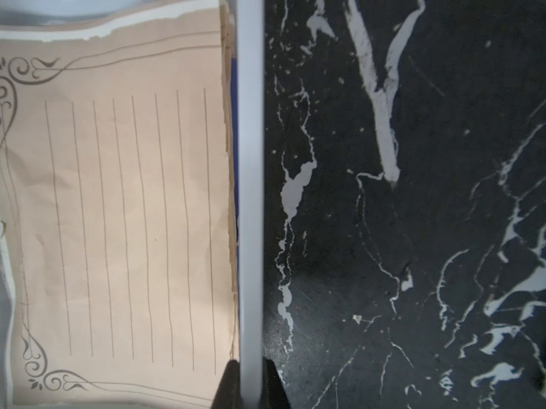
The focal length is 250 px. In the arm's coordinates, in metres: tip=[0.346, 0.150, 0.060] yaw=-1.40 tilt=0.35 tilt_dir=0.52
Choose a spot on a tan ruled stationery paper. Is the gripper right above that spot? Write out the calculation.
Tan ruled stationery paper: at (101, 101)
Spot straight below the gripper: (264, 313)
Offset right in the picture ~ -0.076 m
Offset up in the picture ~ 0.100 m
Picture right, in the arm's axes = (cos(yaw), sin(yaw)) = (cos(-1.40), sin(-1.40)) = (0.170, -0.985)
Picture up, in the arm's axes = (-sin(yaw), cos(yaw)) = (0.985, 0.170)
Move = offset right * picture right + offset up * picture up = -0.076 * (0.170, -0.985) + 0.100 * (0.985, 0.170) = (0.086, 0.092) m
New position = tip + move = (0.346, 0.150) + (0.086, 0.092) = (0.432, 0.242) m
Distance to move = sqrt(0.086**2 + 0.092**2) = 0.126 m
Lined up (within 0.02 m)? 0.126 >= 0.02, so no
